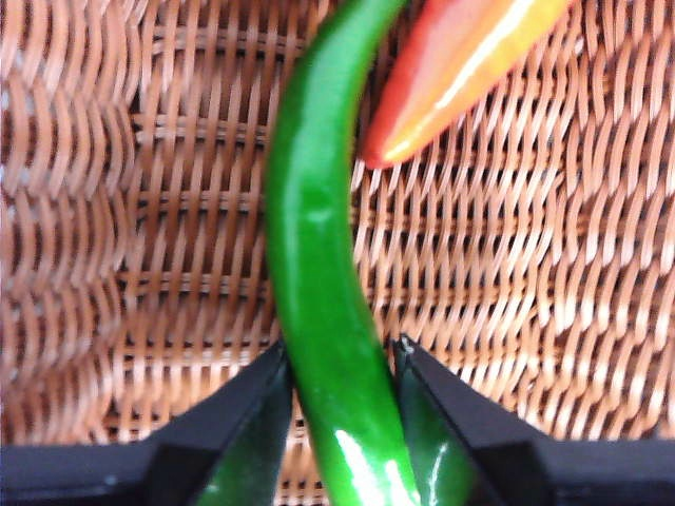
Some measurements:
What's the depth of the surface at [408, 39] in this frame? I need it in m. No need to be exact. 0.13 m
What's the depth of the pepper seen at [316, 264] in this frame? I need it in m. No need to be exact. 0.11 m
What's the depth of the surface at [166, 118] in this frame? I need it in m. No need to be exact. 0.13 m
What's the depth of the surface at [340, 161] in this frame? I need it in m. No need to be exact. 0.11 m
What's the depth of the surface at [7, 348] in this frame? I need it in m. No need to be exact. 0.11 m
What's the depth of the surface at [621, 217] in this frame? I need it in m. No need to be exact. 0.15 m
